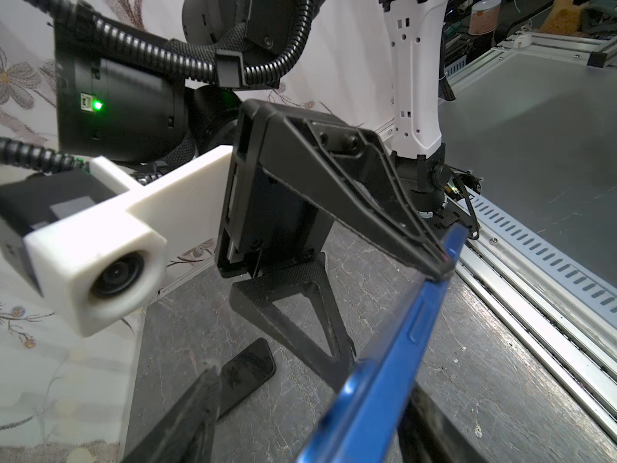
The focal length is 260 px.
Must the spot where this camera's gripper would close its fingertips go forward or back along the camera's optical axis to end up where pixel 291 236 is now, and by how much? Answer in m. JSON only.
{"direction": "forward", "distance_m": 0.071}

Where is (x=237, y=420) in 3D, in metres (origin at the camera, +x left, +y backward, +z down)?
(0.122, -0.447, 0.304)

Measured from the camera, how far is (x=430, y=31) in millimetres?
314

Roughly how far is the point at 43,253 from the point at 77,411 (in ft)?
2.228

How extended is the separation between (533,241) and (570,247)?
0.042 meters

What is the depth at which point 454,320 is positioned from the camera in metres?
0.400

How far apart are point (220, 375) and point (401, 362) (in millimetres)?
532

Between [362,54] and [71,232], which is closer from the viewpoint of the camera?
[71,232]

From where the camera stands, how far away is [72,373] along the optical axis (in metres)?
0.542

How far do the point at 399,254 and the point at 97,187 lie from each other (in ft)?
0.361

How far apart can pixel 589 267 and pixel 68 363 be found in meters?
0.947

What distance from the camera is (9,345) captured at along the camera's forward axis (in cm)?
47.9

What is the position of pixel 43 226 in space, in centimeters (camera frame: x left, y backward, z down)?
(7.7, -7.4, -0.1)

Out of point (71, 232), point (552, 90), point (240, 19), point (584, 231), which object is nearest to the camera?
point (71, 232)

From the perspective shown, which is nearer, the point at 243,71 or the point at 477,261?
the point at 243,71

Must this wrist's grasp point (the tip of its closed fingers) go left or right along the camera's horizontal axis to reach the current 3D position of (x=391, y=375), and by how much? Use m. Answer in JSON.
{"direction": "right", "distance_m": 0.020}

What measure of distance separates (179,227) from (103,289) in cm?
3.9

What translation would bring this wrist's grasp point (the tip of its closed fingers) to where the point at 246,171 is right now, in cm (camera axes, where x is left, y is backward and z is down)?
(2.6, -2.5, -7.6)

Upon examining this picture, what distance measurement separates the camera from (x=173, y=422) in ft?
0.214

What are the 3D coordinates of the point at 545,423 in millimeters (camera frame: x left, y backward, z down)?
(-272, -302, 206)

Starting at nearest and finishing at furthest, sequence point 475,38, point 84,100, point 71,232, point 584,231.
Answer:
point 71,232 → point 84,100 → point 584,231 → point 475,38

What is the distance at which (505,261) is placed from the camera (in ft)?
1.357

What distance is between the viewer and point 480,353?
0.363 metres

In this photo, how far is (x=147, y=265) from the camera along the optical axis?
95 millimetres

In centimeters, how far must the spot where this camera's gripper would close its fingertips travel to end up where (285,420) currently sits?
39.8

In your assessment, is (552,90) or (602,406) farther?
(552,90)

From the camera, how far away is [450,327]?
1.299 feet
